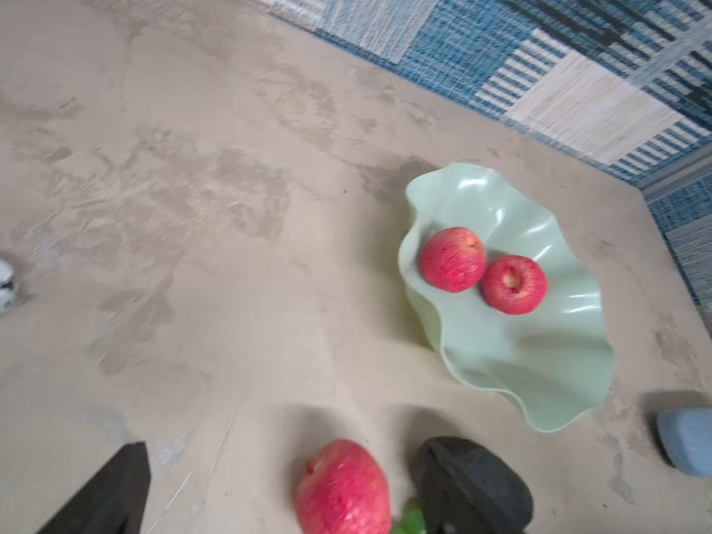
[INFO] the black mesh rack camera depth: no black mesh rack in this image
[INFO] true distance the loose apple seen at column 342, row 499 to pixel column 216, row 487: 0.079 m
